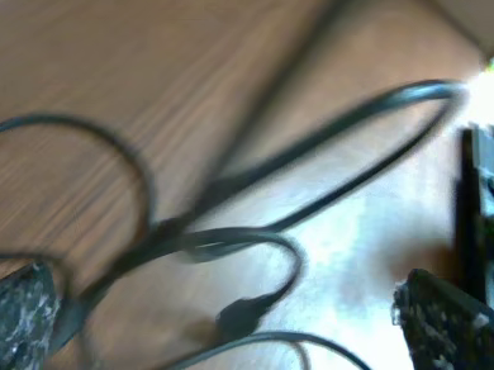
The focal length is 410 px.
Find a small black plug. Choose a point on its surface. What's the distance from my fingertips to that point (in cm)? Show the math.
Where the fingertips would meet: at (232, 288), depth ≈ 9.5 cm
Small black plug: at (242, 313), depth ≈ 28.3 cm
Forward = object depth − fingertip depth = 28.3 − 9.5 = 18.8 cm
Right of the fingertips ≈ 0.5 cm
Down from the fingertips ≈ 8.4 cm
Straight-line distance = √(forward² + right² + down²) = √(18.8² + 0.5² + 8.4²) = 20.6 cm
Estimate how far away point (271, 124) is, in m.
0.390
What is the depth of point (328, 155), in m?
0.411
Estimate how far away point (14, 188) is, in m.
0.246
